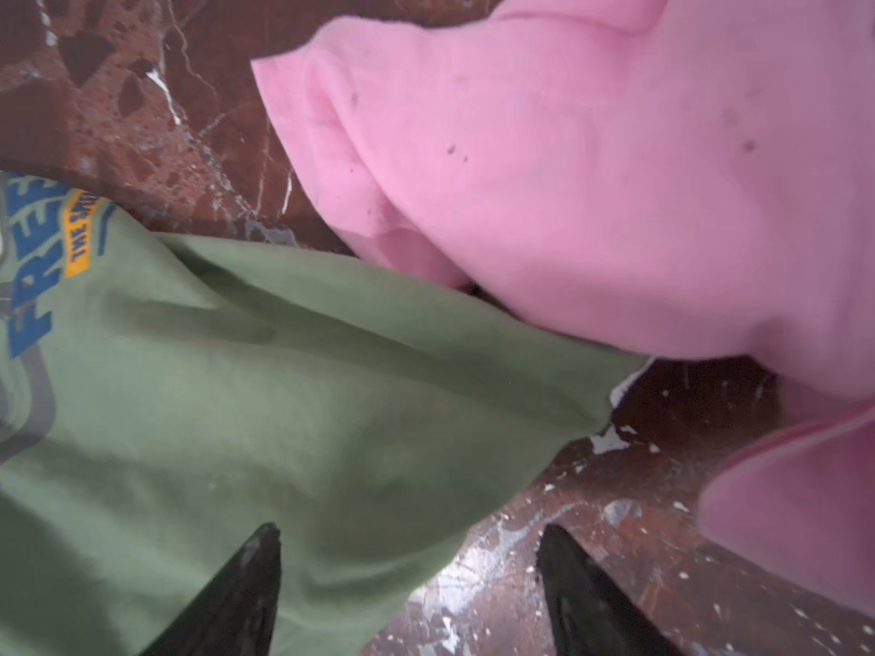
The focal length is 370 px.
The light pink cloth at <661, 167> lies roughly 10.6 cm from the fingertips.
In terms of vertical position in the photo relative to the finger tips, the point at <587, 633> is further down.
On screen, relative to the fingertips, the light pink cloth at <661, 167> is higher.
